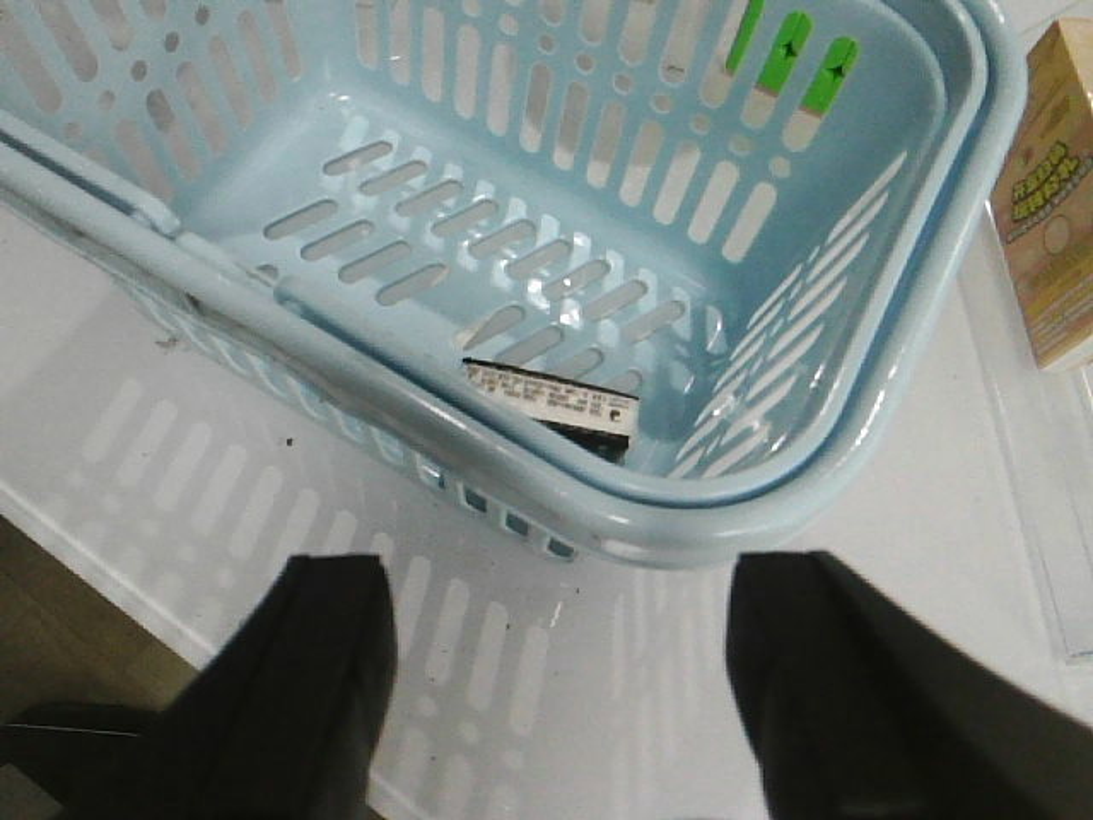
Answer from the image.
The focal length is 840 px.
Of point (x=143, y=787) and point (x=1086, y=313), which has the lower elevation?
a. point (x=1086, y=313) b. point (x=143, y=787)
a

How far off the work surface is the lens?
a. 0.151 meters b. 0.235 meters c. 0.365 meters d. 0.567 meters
c

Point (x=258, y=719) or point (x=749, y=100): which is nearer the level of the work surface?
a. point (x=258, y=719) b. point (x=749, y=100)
b

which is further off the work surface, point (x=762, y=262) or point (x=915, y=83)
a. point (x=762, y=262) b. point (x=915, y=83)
b

